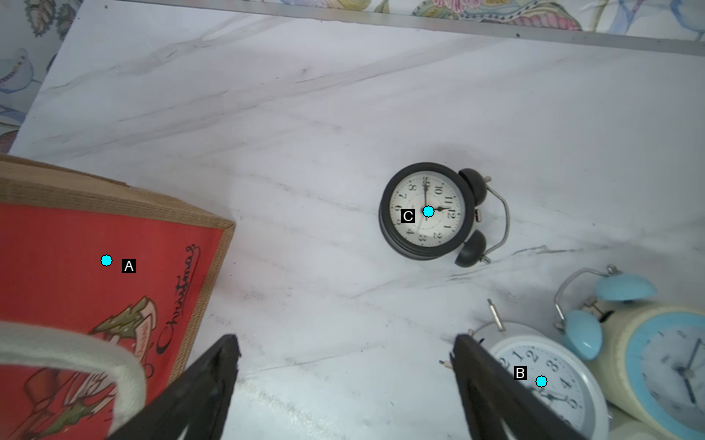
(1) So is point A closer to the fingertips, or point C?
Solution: For point A versus point C, the item nearer the tool tip is point C.
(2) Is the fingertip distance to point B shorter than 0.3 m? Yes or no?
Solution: yes
